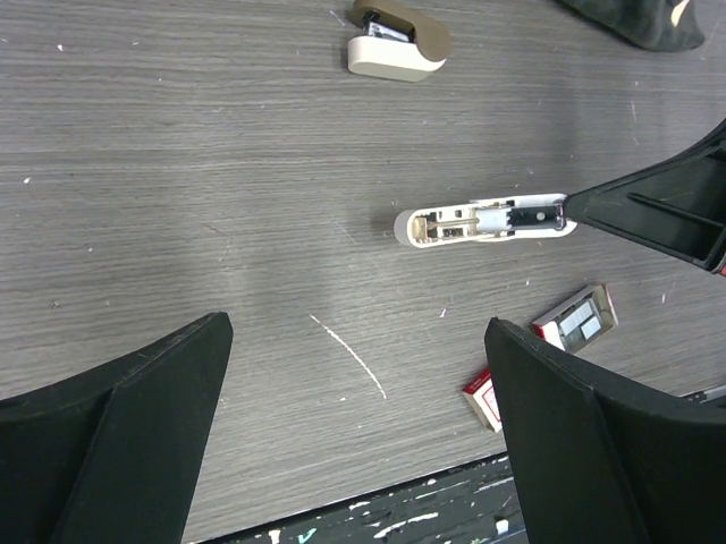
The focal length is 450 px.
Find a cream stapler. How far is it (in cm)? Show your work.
Location: (404, 45)
Edge pixels: (362, 35), (450, 48)
Span in pixels = √((450 − 362)² + (48 − 35)²) = 89 px
Actual span ≈ 5.9 cm
Depth = focal length × actual span / span in pixels = 450 × 5.9 / 89 = 29.8 cm
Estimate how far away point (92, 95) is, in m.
0.238
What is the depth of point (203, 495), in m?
0.263
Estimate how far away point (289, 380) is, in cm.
28.0
